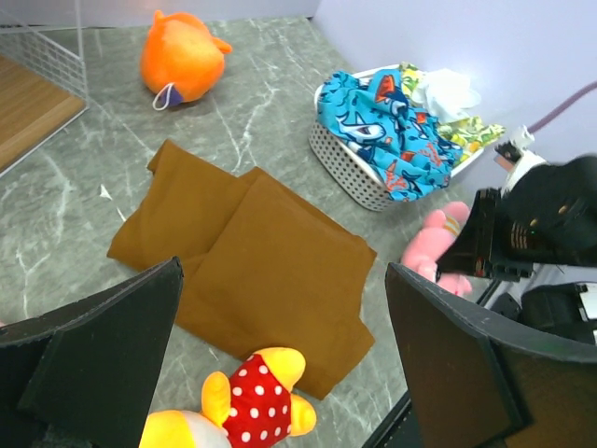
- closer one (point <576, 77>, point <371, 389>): point <371, 389>
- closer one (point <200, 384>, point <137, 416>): point <137, 416>
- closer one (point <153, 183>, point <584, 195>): point <584, 195>
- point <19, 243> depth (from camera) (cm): 38
